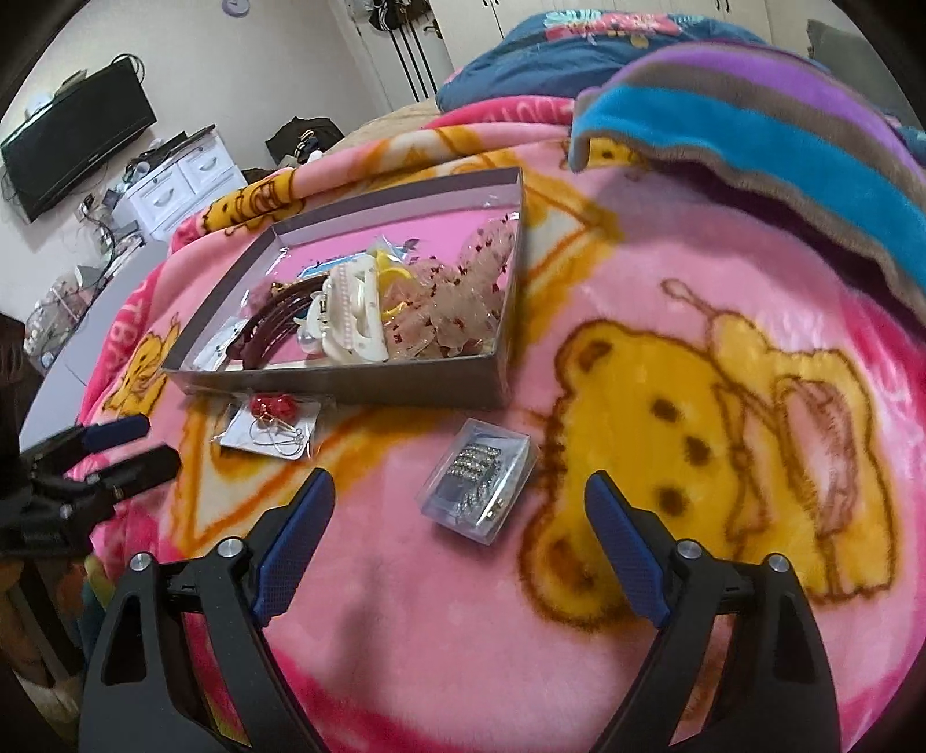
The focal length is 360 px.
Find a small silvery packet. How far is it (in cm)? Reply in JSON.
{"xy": [470, 492], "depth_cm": 12.7}
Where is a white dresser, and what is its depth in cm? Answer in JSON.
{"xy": [201, 174], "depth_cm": 102.3}
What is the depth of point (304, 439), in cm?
18.7
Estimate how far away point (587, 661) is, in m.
0.092
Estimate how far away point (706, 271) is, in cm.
18.5
